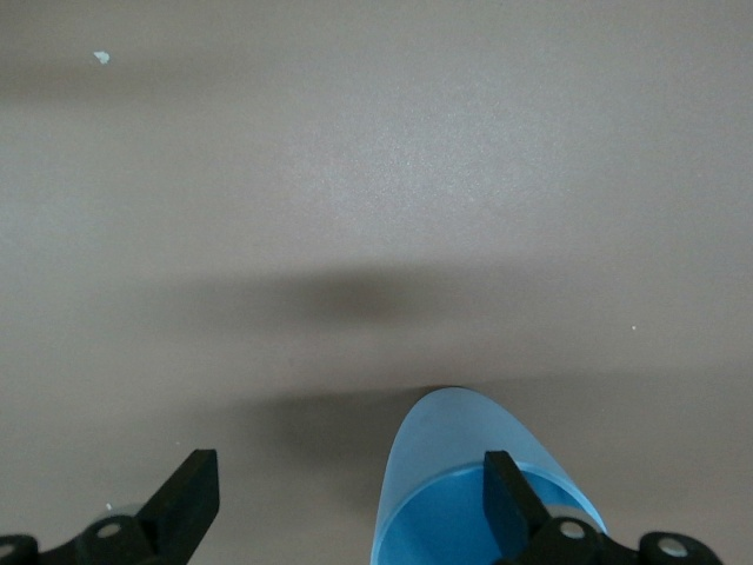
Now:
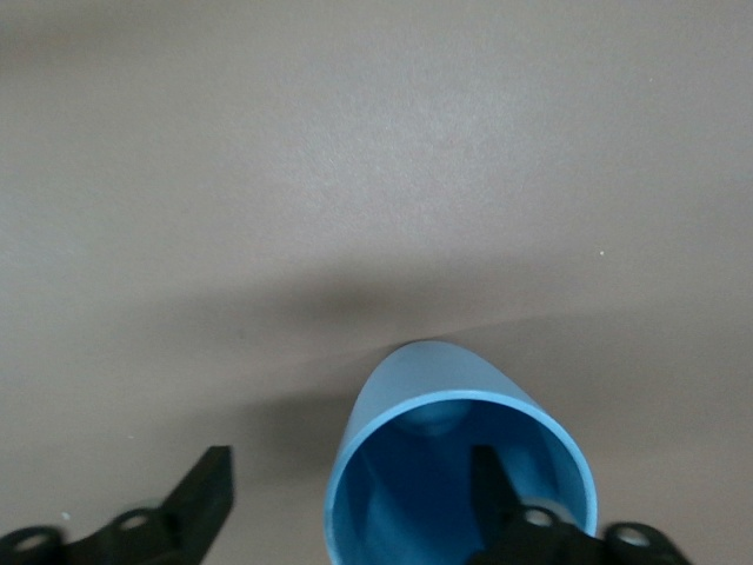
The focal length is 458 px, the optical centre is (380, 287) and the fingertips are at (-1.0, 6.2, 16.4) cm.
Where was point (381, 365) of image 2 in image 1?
[410, 415]
